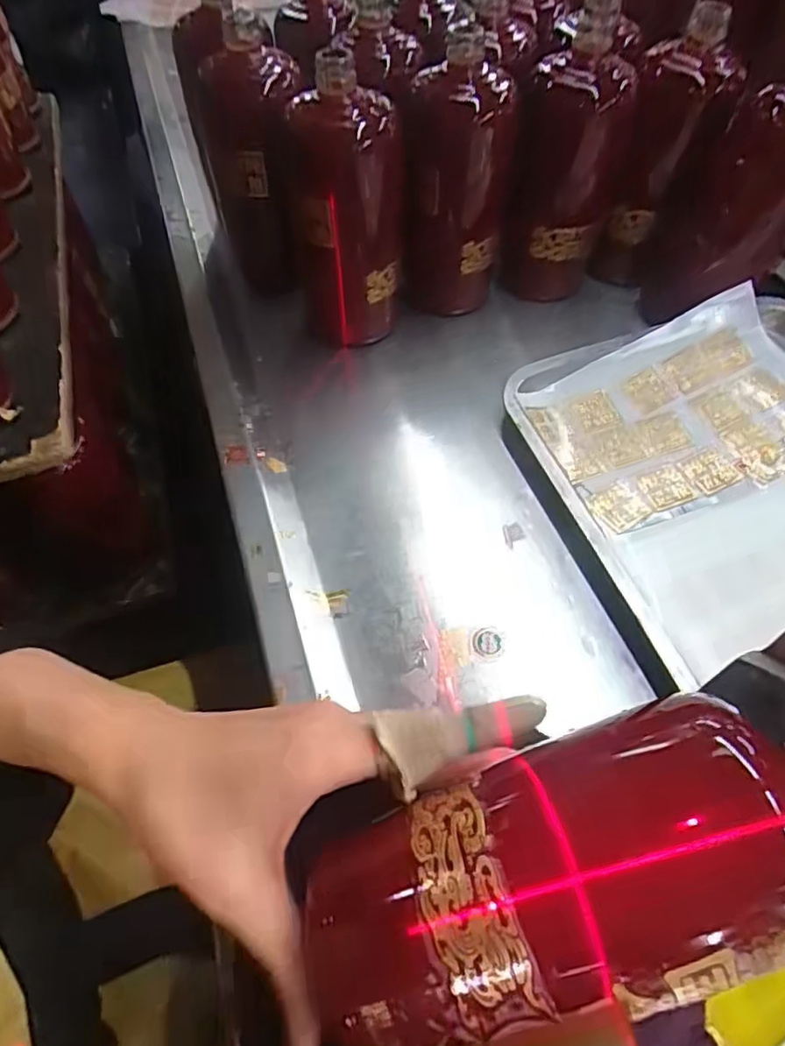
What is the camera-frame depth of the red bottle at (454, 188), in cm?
47.2
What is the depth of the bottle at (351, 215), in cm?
45.2
